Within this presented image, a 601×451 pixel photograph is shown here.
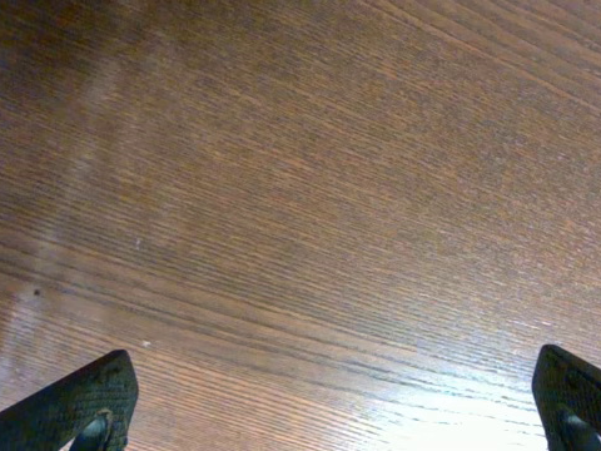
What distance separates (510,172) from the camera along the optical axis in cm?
18.1

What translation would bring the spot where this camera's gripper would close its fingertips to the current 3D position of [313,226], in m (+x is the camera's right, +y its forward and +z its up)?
(-0.002, 0.090, 0.034)

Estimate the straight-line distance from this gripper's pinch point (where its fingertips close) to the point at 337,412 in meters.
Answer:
0.115

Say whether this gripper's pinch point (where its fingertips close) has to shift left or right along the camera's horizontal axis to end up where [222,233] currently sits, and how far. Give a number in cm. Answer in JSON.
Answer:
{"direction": "left", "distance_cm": 4.2}

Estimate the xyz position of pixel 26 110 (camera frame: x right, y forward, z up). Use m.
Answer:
(-0.115, 0.182, 0.049)

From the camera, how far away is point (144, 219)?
18.6 cm

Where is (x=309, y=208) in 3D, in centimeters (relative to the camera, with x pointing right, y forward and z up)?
(0.5, 18.4, 0.8)

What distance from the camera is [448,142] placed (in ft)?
0.589

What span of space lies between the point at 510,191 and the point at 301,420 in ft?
0.484

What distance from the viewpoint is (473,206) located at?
0.183 m

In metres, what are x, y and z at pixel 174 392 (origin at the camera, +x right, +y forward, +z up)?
(-0.058, 0.195, -0.078)

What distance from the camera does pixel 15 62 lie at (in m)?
0.180

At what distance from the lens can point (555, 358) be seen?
0.083 m

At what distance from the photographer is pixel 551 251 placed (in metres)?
0.184

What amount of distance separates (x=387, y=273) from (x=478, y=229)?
0.157 feet

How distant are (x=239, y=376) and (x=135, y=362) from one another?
48 mm

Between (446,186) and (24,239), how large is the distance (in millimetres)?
189

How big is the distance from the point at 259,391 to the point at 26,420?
5.41 inches

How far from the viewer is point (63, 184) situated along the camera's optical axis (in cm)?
18.5

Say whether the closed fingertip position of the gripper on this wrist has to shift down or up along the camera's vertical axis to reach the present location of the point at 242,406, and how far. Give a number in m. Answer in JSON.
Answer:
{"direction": "down", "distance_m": 0.052}

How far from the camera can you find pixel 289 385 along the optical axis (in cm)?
19.4

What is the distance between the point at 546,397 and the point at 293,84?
14.8 centimetres
